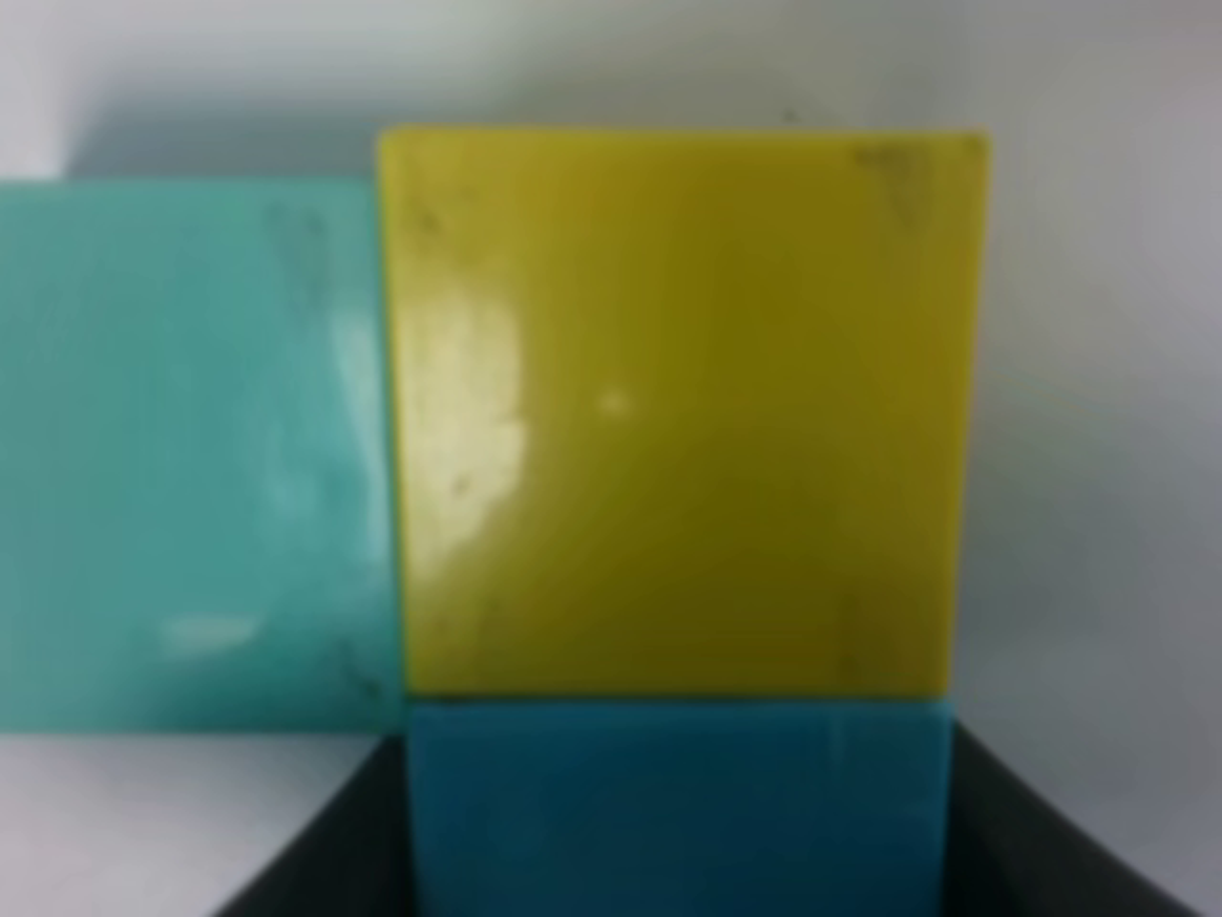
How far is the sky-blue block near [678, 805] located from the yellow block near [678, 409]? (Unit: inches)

Just about 1 inch.

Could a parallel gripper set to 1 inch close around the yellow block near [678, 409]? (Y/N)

N

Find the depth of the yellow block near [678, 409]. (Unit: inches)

That's 3 inches.

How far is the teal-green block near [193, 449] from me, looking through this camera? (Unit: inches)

That's 3 inches.

